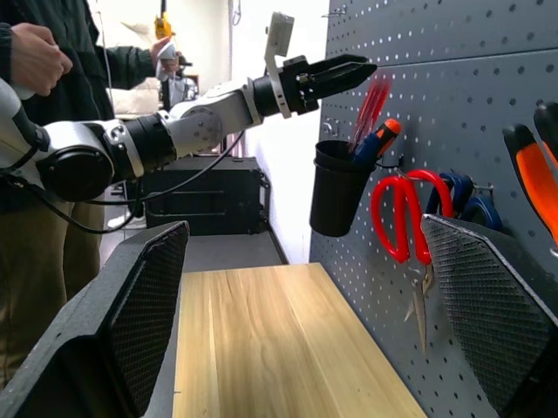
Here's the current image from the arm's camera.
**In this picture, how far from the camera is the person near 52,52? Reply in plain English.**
0.504 m or so.

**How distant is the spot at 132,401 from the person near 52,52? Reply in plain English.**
It comes to 0.597 m.

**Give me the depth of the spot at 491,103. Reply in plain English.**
Estimated at 0.285 m.

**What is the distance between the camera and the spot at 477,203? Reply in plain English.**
It's roughly 0.277 m from the lens.

